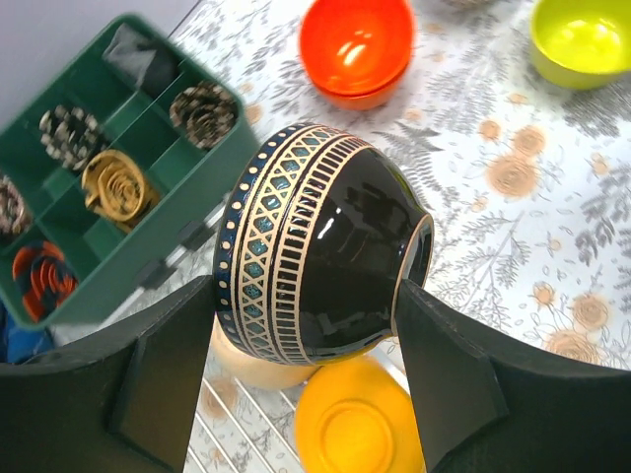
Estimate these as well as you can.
measured depth of the dark brown bowl at pixel x=325, y=246 (cm) = 12.8
front-most of the beige bowl at pixel x=246, y=365, the spot at x=254, y=266 = spot at x=254, y=266
true distance the spot at x=461, y=169 to the dark brown bowl at pixel x=325, y=246 (cm) = 31.3
which farther the spot at x=461, y=169 or the spot at x=534, y=366 = spot at x=461, y=169
distance between the beige bowl at pixel x=246, y=365 and the spot at x=503, y=286 (cm) = 24.1
Euclidean the spot at x=254, y=266–the spot at x=494, y=126 (cm) = 36.2
